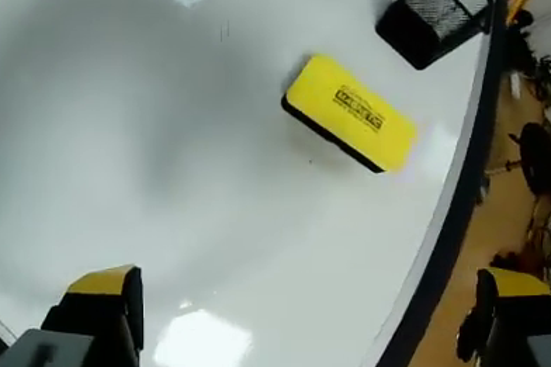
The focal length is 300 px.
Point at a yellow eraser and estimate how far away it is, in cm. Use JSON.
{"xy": [325, 96], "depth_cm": 22.3}
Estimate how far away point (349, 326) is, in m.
0.216
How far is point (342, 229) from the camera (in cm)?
23.4
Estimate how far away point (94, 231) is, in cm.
16.5
